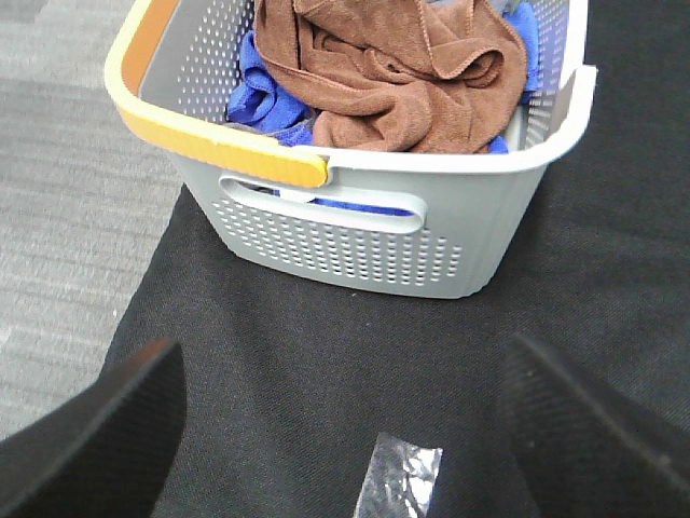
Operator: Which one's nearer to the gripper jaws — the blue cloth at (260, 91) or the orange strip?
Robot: the orange strip
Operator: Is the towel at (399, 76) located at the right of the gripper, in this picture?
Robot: yes
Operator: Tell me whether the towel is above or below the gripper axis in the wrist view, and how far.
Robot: Looks like 1.6 in up.
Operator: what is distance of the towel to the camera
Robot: Maybe 16.3 in.
